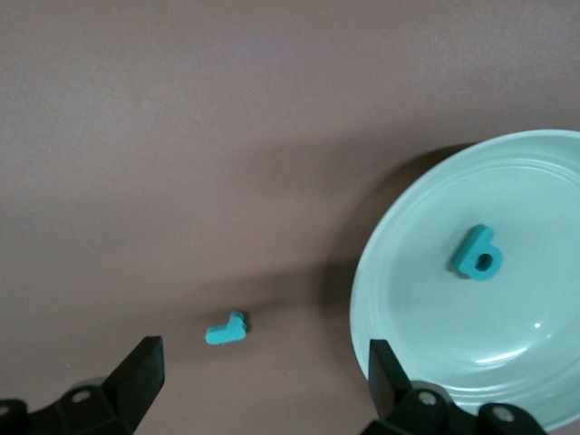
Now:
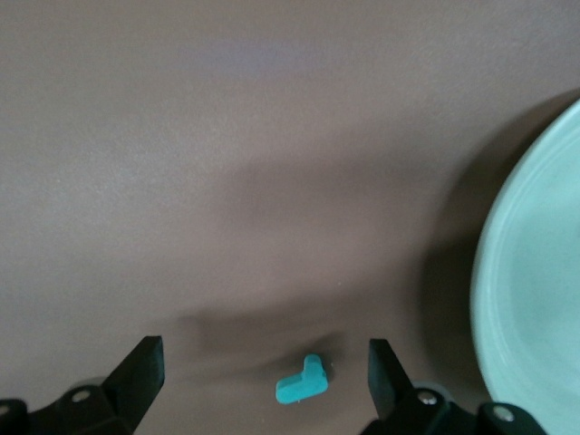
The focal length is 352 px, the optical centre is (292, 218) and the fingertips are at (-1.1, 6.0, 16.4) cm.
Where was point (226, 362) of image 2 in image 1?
[170, 309]
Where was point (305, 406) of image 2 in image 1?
[227, 348]
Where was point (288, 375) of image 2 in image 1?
[217, 324]
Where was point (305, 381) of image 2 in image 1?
[229, 330]
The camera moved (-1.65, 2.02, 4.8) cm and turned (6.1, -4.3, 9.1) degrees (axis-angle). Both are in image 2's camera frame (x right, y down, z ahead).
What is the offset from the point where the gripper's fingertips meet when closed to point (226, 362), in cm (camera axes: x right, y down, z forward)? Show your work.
Match in image 1: (170, 309)
Lens distortion: small
Without the rotation = (170, 309) rotated by (-6.1, 4.3, -9.1) degrees = (214, 364)
Parallax in x = 214 - 226 = -12 px
Pixels from centre = 214 - 292 = -78 px
Depth = (focal length * move right - pixels from centre * move ahead) / parallax = (352 * (-1.65) - (-78) * 4.8) / (-12) = (-580.8 - (-374.4)) / (-12) = -206.4 / (-12) = 17.2 cm
Right of the camera = (x - centre x) * depth / focal length = (226 - 292) * 17.2 / 352 = -3.2 cm
Down from the camera = (y - centre y) * depth / focal length = (362 - 218) * 17.2 / 352 = 7.0 cm
From the fingertips = (right, down, depth) - fingertips = (-3.2, 7.0, 17.2) - (-1.1, 6.0, 16.4) = (-2.1, 1.0, 0.8) cm
If I closed now, would that point be between the fingertips? maybe
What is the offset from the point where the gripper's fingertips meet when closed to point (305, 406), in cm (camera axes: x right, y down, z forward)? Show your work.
Match in image 1: (227, 348)
Lens distortion: small
Without the rotation = (227, 348) rotated by (-6.1, 4.3, -9.1) degrees = (277, 398)
Parallax in x = 277 - 305 = -28 px
Pixels from centre = 277 - 292 = -15 px
Depth = (focal length * move right - pixels from centre * move ahead) / parallax = (352 * (-1.65) - (-15) * 4.8) / (-28) = (-580.8 - (-72)) / (-28) = -508.8 / (-28) = 18.2 cm
Right of the camera = (x - centre x) * depth / focal length = (305 - 292) * 18.2 / 352 = 0.7 cm
Down from the camera = (y - centre y) * depth / focal length = (406 - 218) * 18.2 / 352 = 9.7 cm
From the fingertips = (right, down, depth) - fingertips = (0.7, 9.7, 18.2) - (-1.1, 6.0, 16.4) = (1.8, 3.7, 1.8) cm
If I closed now, would that point be between the fingertips? no
